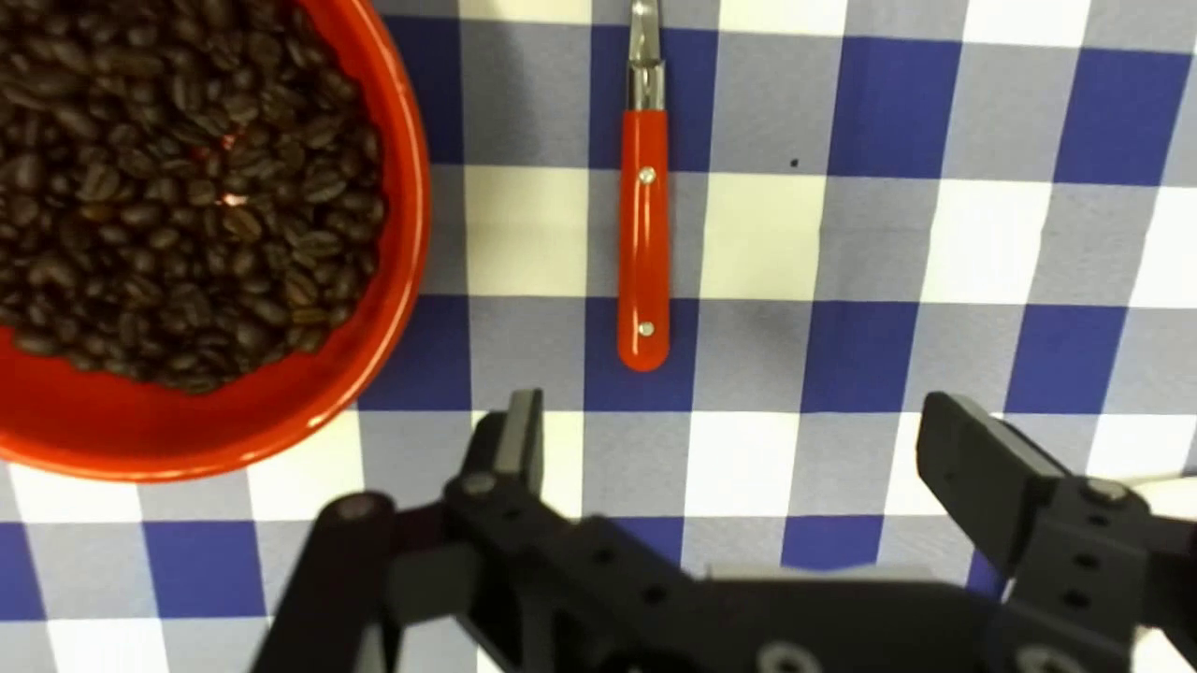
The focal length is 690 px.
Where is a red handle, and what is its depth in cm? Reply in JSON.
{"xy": [644, 244], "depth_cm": 22.4}
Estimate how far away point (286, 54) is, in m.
0.195
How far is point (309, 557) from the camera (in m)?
0.099
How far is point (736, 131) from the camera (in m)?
0.224
